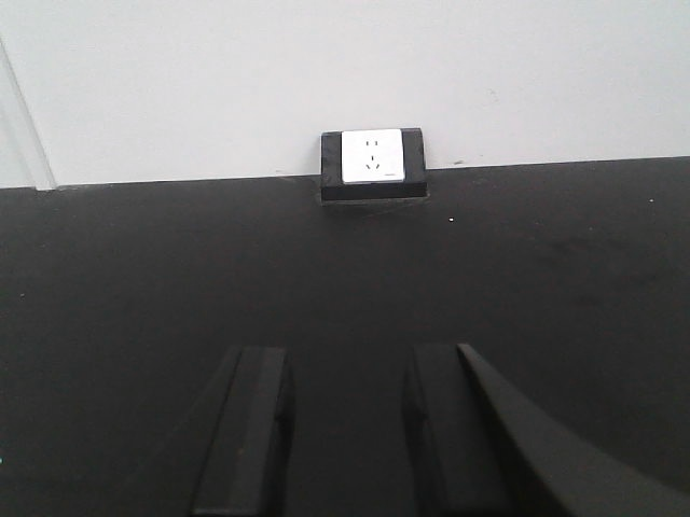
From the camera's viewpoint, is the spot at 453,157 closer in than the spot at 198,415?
no
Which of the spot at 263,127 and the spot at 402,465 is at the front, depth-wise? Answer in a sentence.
The spot at 402,465 is nearer the lens.
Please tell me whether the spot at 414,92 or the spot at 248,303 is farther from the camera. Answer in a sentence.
The spot at 414,92 is the farther one.
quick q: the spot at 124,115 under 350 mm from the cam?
no
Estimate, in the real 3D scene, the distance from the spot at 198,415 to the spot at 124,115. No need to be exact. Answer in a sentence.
I'd say 772 mm.
